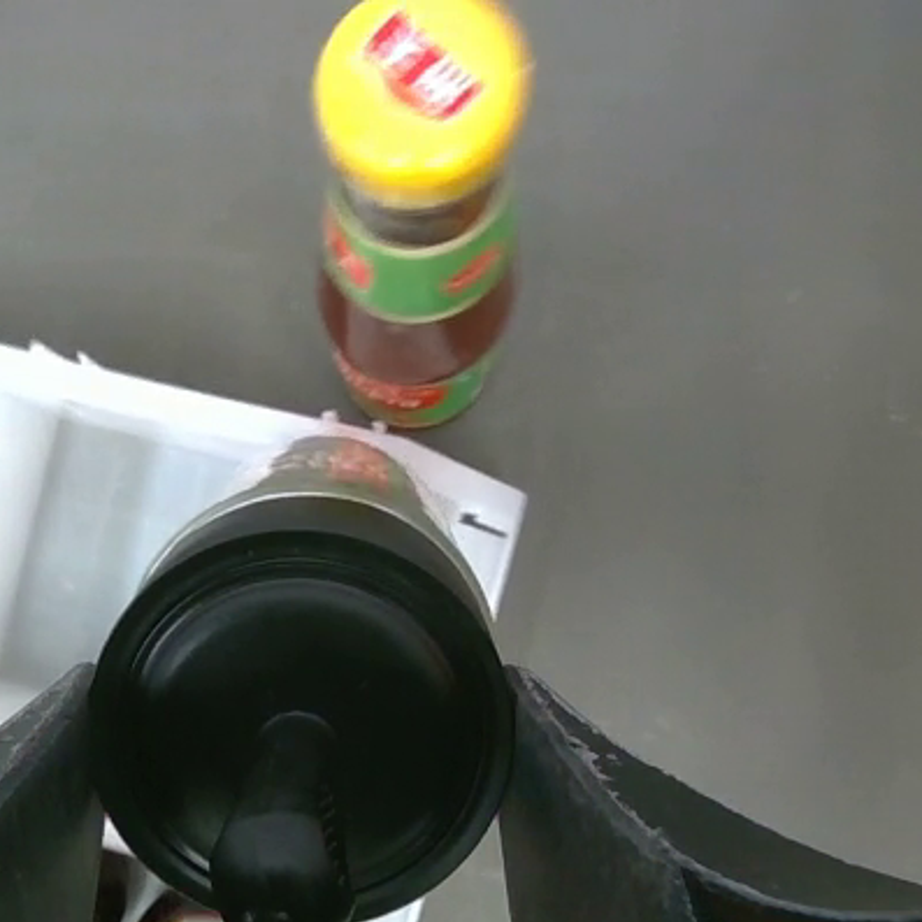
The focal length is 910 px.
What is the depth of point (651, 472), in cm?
32.4
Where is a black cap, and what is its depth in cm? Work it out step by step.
Pixel: (303, 702)
Edge pixels: (114, 818), (489, 636)
Apparent size = sqrt((489 - 114)^2 + (818 - 636)^2) = 417 px
Physical size: about 5.9 cm
Depth = focal length * physical size / apparent size = 910 * 5.9 / 417 = 12.9 cm
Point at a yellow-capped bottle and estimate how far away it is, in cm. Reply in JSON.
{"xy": [421, 80], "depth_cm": 14.1}
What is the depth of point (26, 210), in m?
0.343
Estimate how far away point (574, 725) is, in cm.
11.7
